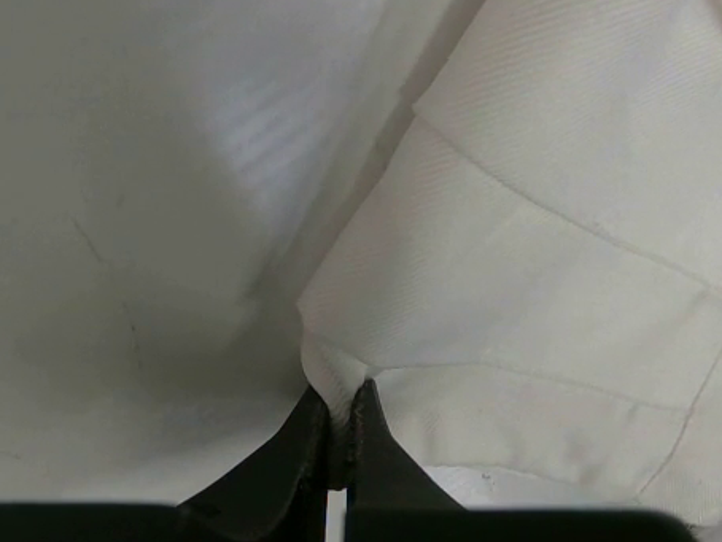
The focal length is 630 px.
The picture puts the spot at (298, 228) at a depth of 12.1 cm.
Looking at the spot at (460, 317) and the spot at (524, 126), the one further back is the spot at (460, 317).
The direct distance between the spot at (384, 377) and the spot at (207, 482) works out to 5.1 cm.
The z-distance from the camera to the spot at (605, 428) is 20.8 cm.
